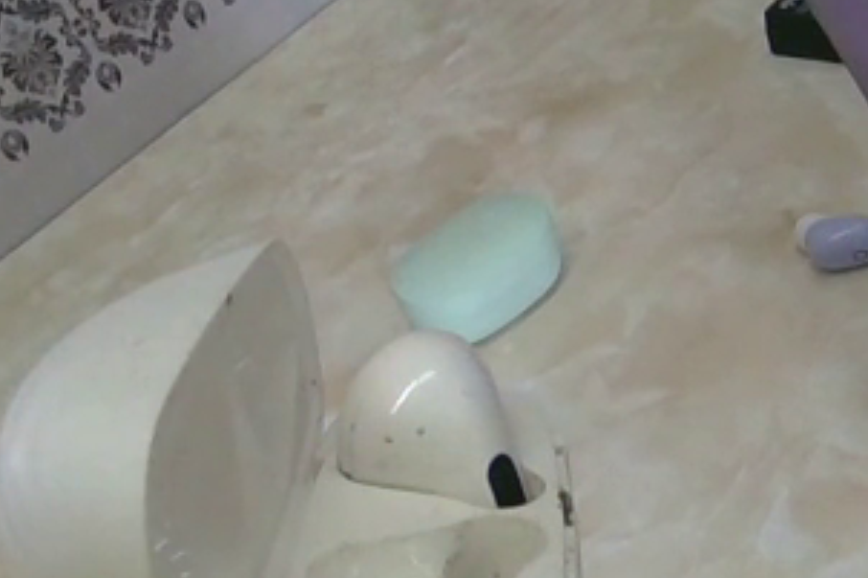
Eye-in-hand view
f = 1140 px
### Counting pixel columns from the left edge, does the lid come before the middle column?
yes

### Where would you grab the charging case at (191, 539), its left or right side, to pull it in toward the middle of the image?
right

### With a barrier placed midway between the lid and the white earbud at (426, 429), which side of it in the image, right or left, would the arm reach to grab the white earbud at (426, 429)?
right

